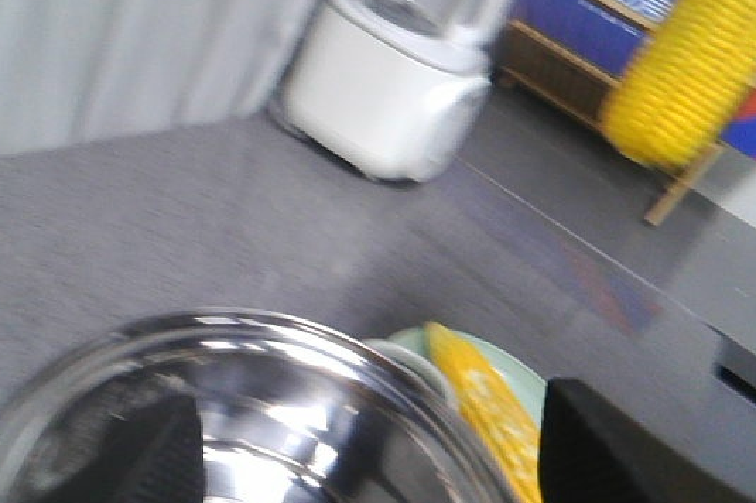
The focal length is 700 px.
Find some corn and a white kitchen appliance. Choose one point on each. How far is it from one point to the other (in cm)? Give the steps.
Corn: at (684, 88), depth ≈ 33.4 cm
White kitchen appliance: at (386, 88), depth ≈ 78.8 cm
Difference across the image ≈ 16.9 cm
Depth difference = 78.8 - 33.4 = 45.4 cm
Straight-line distance = √(difference across the image² + depth difference²) = √(16.9² + 45.4²) = 48.4 cm
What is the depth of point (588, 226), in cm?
104.0
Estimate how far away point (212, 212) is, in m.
0.68
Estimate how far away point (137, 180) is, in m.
0.67
